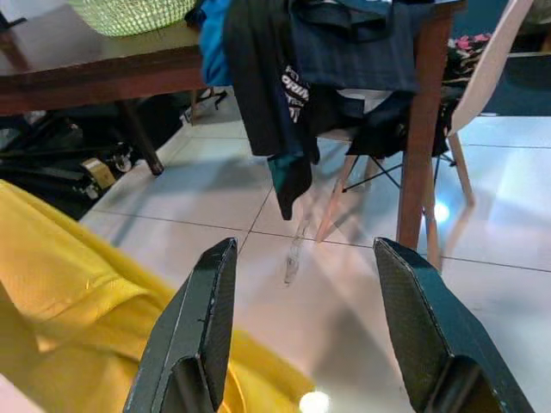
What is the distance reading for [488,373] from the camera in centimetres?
6.4

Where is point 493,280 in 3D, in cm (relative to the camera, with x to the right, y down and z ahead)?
(55.0, 19.5, 87.0)

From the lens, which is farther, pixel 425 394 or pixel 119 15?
pixel 119 15

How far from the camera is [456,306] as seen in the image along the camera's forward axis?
75 mm

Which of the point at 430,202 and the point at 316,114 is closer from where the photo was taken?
the point at 316,114

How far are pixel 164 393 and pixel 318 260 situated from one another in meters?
0.981

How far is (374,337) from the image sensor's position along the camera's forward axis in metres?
0.825

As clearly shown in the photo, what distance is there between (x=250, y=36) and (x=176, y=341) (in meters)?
0.443

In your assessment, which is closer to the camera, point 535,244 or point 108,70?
point 108,70

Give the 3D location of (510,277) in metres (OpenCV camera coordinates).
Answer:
(0.590, 0.186, 0.869)

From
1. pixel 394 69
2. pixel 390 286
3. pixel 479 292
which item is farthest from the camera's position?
pixel 479 292

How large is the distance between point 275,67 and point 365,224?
737 millimetres

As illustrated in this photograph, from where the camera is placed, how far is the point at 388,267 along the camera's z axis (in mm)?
102

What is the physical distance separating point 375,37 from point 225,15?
19.9cm

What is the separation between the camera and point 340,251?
1029 millimetres

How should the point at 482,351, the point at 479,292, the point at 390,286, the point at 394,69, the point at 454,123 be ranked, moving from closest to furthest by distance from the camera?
the point at 482,351
the point at 390,286
the point at 394,69
the point at 454,123
the point at 479,292

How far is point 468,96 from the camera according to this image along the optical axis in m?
0.586

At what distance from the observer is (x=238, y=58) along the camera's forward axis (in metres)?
0.463

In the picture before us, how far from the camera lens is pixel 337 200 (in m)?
0.965

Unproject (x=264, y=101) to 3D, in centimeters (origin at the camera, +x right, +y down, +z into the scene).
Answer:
(-1.2, -13.7, 47.6)

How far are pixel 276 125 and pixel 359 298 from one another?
0.590 m

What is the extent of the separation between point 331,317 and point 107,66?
728 millimetres

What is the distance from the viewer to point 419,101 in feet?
1.609
